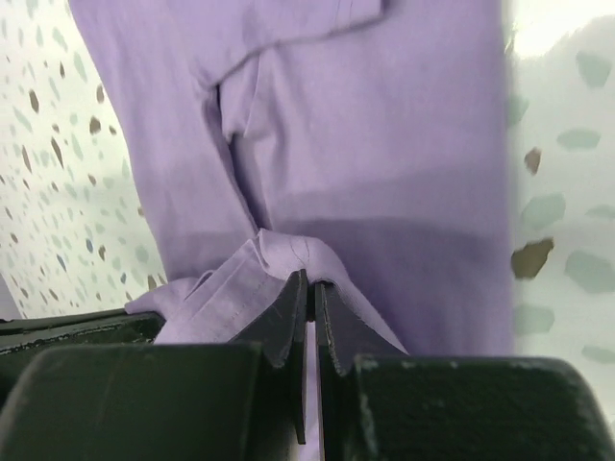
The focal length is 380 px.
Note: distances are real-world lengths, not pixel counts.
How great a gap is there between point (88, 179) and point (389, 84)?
0.919 feet

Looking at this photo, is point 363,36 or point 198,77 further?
point 198,77

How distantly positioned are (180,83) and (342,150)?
0.101 metres

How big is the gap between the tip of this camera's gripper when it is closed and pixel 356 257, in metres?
0.041

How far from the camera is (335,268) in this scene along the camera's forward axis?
5.70 inches

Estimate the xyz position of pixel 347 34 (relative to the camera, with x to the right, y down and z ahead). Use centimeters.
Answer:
(1.3, -8.1, 14.9)

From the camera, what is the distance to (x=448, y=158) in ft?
0.480

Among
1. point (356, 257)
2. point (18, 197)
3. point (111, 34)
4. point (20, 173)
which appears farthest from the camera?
point (18, 197)

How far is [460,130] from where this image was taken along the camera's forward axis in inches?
5.53

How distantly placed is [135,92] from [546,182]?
0.225 meters

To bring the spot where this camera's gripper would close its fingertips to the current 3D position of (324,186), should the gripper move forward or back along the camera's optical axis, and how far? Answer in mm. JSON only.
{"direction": "forward", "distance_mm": 31}

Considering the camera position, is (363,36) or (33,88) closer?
(363,36)

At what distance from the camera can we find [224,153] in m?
0.203

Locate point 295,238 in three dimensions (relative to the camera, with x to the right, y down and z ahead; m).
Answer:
(-0.008, 0.001, 0.158)

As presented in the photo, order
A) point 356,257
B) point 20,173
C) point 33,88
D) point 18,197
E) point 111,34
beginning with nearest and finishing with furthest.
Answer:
point 356,257 < point 111,34 < point 33,88 < point 20,173 < point 18,197

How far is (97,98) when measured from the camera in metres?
0.270

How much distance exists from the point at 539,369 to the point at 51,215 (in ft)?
1.527

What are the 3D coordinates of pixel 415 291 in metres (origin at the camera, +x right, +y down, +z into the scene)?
(0.046, 0.025, 0.175)

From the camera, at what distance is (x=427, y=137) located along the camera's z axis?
0.148 meters

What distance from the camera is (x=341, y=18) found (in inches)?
5.70

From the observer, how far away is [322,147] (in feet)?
0.569

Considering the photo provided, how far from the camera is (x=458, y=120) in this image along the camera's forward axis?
0.458 ft

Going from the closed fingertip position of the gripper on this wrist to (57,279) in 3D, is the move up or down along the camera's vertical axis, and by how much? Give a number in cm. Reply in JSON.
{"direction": "down", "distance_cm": 3.3}

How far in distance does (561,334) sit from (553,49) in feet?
0.352

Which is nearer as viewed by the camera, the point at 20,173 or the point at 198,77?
the point at 198,77

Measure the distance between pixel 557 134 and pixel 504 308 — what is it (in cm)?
7.2

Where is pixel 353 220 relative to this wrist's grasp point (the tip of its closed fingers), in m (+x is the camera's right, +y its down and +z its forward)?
(0.019, -0.025, 0.028)
